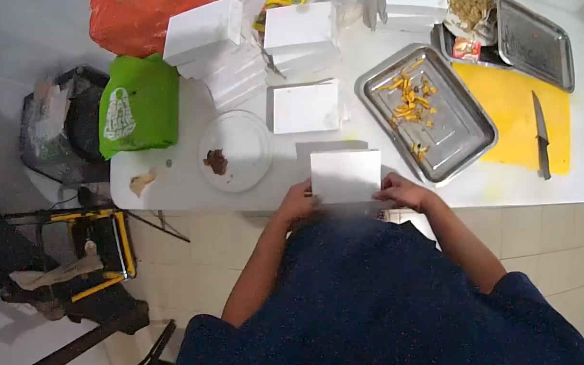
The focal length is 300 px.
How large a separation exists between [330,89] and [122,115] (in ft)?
2.01

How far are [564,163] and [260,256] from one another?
0.90m

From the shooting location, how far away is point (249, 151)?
2.660 feet

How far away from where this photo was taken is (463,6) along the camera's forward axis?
0.69 m

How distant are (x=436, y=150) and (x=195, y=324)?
0.70 metres

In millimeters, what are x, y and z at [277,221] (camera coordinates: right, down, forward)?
(-30, 78, 594)

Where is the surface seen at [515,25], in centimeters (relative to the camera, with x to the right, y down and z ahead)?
(67.9, -52.3, 63.8)

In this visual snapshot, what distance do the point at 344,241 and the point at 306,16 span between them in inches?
20.69

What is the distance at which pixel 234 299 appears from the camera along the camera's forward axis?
48.4 centimetres

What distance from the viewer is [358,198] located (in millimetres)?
673

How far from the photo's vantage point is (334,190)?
26.87 inches

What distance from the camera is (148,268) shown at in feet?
5.65

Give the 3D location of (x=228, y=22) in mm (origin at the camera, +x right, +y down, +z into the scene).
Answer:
(-144, -326, 535)

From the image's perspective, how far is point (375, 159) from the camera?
666mm

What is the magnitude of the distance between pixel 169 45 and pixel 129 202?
545 millimetres

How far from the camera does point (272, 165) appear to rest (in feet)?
2.66

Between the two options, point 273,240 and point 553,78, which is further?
point 553,78

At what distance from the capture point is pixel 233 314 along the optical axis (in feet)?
1.49

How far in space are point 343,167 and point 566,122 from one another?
29.99 inches
